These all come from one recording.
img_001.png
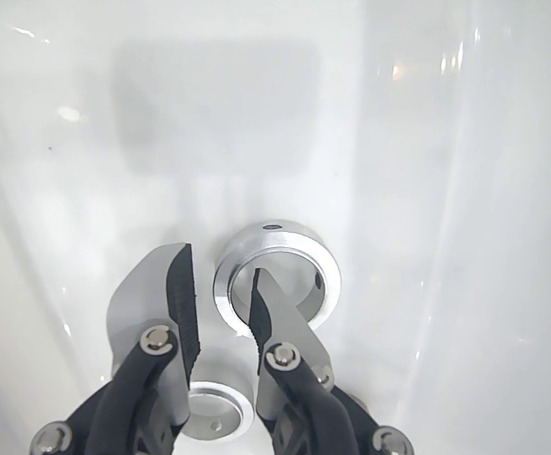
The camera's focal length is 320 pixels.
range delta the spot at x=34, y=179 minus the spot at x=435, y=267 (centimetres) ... -3.2
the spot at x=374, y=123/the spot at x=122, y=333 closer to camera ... spot at x=122, y=333
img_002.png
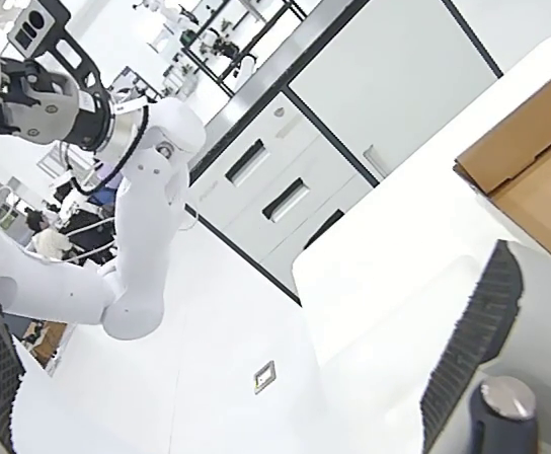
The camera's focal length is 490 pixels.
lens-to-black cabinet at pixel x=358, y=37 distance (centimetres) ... 104.9
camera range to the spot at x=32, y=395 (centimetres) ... 42.0
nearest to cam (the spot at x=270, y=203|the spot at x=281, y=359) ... spot at x=270, y=203
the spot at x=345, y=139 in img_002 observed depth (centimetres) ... 112.0
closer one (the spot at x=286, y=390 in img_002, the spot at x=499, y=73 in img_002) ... spot at x=499, y=73 in img_002
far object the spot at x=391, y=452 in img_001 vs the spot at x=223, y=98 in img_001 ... spot at x=223, y=98 in img_001
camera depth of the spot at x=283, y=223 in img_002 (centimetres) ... 117.0
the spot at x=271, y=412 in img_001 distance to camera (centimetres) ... 8.0
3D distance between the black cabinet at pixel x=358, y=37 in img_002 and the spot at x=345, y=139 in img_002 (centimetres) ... 21.4
